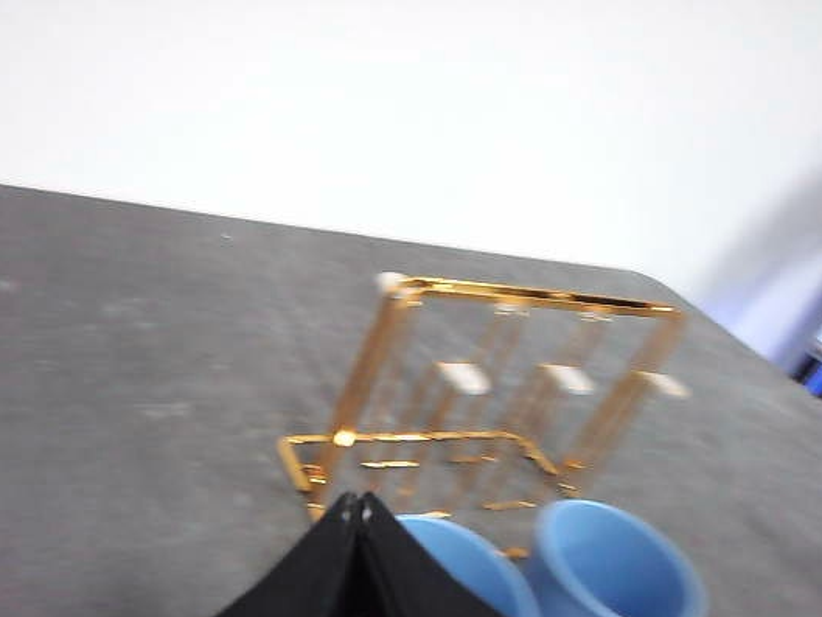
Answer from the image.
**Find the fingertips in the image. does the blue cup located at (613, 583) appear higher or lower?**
lower

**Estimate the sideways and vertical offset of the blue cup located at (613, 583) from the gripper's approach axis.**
right 14.2 cm; down 17.5 cm

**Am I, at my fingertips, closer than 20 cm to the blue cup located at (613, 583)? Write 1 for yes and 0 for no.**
0

